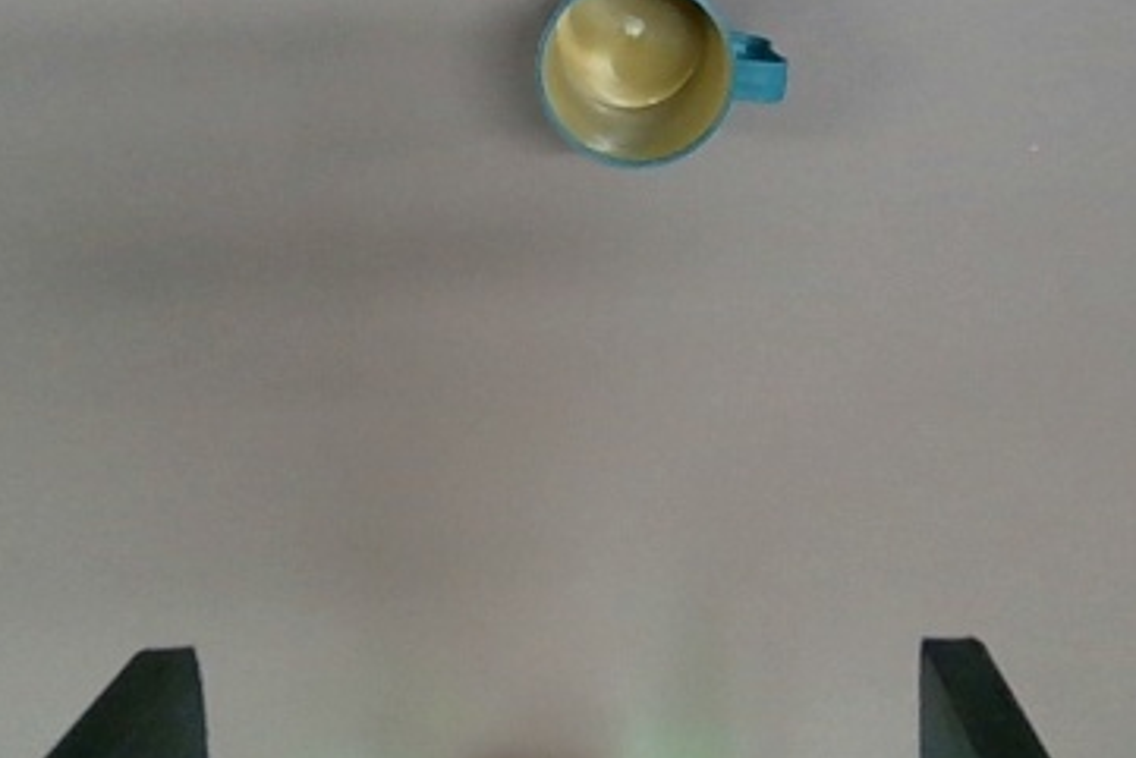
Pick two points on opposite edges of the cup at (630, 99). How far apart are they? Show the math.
Real size ≈ 9.0 cm
Edges: (589, 153), (706, 1)
Apparent size = sqrt((706 - 589)^2 + (153 - 1)^2) = 192 px
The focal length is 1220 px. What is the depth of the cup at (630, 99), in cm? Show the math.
Depth = focal length * real size / apparent size = 1220 * 9.0 / 192 = 57.2 cm
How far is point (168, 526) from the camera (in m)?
0.667
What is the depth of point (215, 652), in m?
0.693
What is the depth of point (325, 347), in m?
0.637
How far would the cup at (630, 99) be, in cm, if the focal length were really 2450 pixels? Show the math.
Depth = focal length * real size / apparent size = 2450 * 9.0 / 192 = 114.8 cm
